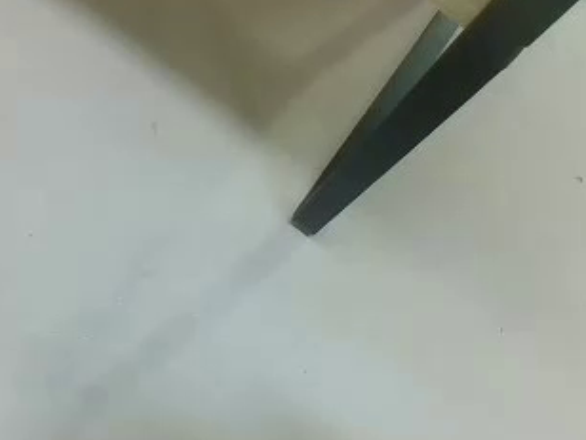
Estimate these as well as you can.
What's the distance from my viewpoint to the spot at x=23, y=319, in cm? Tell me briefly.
The distance between the lens and the spot at x=23, y=319 is 23.7 cm.
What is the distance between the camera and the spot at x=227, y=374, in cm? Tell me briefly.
The camera is separated from the spot at x=227, y=374 by 25.1 cm.
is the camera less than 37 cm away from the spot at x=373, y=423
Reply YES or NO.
YES.
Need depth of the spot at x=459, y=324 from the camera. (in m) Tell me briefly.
The spot at x=459, y=324 is at a depth of 0.279 m.
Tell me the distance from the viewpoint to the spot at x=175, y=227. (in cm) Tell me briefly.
The spot at x=175, y=227 lies at roughly 25.9 cm from the camera.
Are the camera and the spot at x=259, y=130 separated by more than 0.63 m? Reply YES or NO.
NO.
